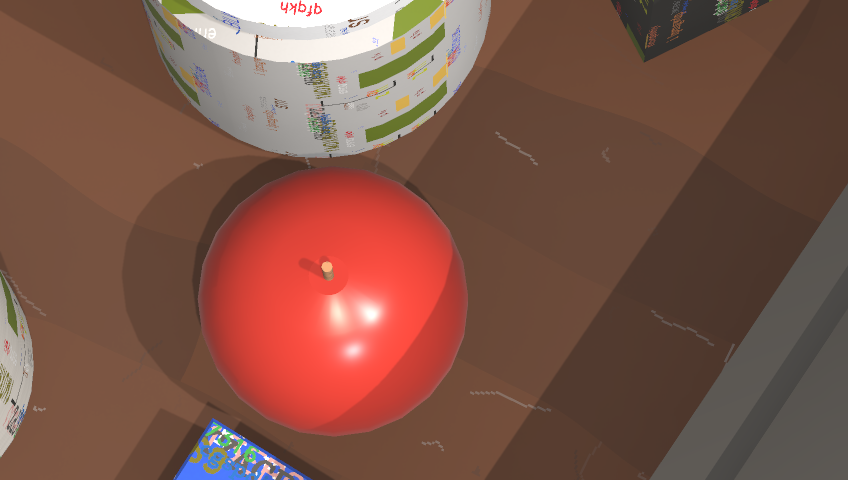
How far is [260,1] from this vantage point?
860mm

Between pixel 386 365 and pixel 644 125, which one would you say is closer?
pixel 386 365

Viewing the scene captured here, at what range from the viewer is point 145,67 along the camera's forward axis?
981 millimetres

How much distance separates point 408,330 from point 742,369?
5.49 inches

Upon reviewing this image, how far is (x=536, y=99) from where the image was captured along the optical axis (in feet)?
3.206

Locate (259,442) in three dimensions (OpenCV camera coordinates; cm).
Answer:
(-4.1, 5.1, 95.9)

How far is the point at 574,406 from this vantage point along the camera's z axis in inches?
37.81

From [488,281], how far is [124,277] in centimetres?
9.2

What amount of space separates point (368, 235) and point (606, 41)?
0.105 m

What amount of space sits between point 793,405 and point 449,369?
0.293 feet

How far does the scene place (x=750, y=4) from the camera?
0.974 metres

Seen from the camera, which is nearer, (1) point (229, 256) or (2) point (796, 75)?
(1) point (229, 256)

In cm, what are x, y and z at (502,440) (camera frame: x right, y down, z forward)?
(2.0, 5.0, 95.9)

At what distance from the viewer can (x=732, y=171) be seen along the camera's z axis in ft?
3.191

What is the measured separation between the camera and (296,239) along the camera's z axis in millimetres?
910

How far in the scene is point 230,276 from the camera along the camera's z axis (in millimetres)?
915

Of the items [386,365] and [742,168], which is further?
[742,168]

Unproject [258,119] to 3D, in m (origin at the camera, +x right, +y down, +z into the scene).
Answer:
(-0.041, -0.030, 0.938)

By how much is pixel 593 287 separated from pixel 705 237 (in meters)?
0.031

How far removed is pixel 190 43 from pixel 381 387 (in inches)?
3.71

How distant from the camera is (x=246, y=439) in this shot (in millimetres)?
932
